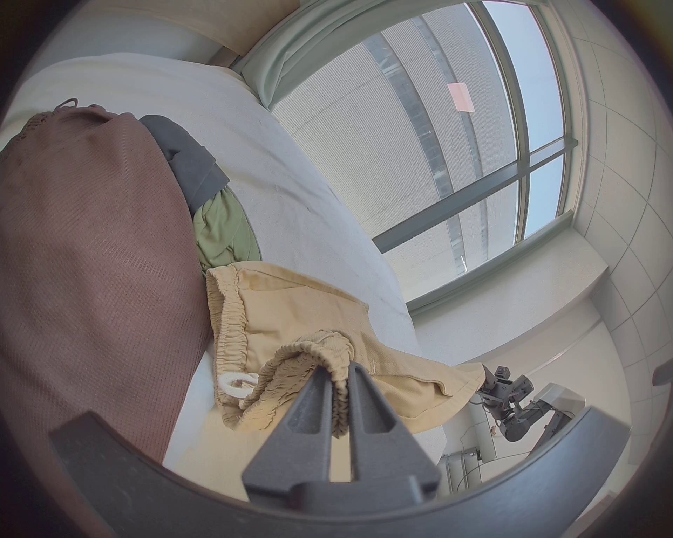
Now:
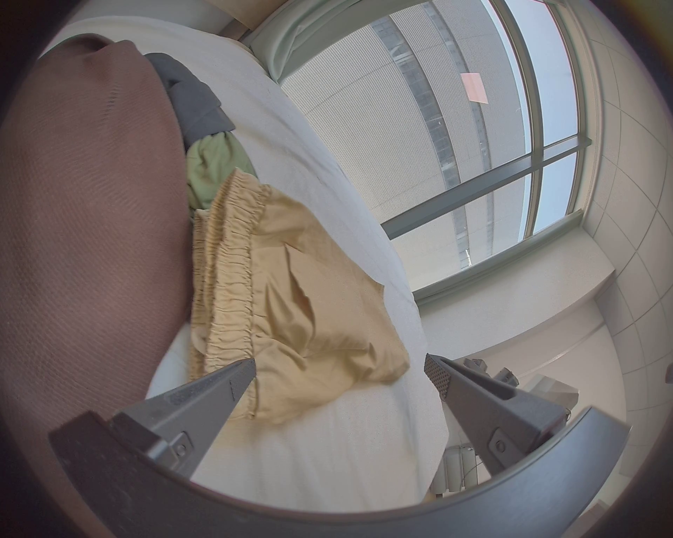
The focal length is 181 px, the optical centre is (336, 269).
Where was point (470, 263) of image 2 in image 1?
[466, 269]
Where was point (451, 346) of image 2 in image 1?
[450, 353]
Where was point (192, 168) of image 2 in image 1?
[199, 232]
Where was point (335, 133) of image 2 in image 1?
[326, 153]
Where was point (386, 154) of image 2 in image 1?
[376, 170]
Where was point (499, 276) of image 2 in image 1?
[495, 280]
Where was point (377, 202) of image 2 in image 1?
[371, 216]
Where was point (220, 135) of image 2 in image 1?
[218, 195]
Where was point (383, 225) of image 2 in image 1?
[376, 239]
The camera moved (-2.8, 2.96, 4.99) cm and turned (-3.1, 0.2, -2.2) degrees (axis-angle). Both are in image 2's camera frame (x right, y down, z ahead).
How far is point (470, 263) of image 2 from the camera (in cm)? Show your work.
Same point in image 1: (466, 269)
Lens distortion: too large to triangulate
Depth by eye ≈ 178.6 cm
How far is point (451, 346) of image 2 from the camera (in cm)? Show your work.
Same point in image 1: (450, 353)
Lens distortion: too large to triangulate
Depth by eye ≈ 162.9 cm
